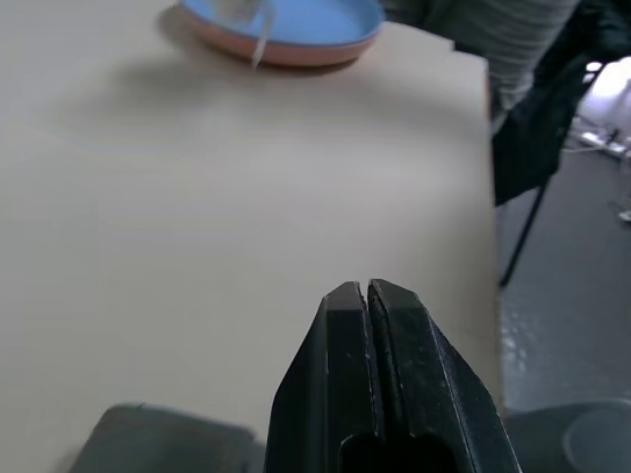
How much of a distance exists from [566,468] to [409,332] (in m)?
0.326

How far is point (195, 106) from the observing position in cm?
32.4

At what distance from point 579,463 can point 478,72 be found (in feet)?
1.186

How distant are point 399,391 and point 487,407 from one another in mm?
13

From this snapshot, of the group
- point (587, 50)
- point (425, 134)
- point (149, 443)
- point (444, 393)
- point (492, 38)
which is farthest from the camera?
point (587, 50)

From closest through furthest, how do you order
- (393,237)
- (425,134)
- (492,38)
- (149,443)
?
(149,443), (393,237), (425,134), (492,38)

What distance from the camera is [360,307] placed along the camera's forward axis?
79mm

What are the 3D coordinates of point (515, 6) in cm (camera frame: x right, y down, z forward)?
(24.7, -28.4, 56.9)

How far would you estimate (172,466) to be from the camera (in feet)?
0.392

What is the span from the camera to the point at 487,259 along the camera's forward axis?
25.3 centimetres

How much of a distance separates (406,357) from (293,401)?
0.058 feet

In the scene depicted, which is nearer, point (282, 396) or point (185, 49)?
point (282, 396)

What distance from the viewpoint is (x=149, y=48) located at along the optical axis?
380 mm

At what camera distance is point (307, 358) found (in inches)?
2.78

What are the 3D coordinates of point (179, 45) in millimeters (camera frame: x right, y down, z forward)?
(-114, -160, 392)

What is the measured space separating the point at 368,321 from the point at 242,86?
312 millimetres

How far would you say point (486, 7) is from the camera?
579mm

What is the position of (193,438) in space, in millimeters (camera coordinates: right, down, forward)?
(-34, 57, 126)

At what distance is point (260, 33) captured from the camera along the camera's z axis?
0.370 metres

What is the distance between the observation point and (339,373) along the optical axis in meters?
0.064

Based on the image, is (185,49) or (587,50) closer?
(185,49)

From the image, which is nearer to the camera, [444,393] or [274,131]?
[444,393]

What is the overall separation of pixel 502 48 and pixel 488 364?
53.9 centimetres
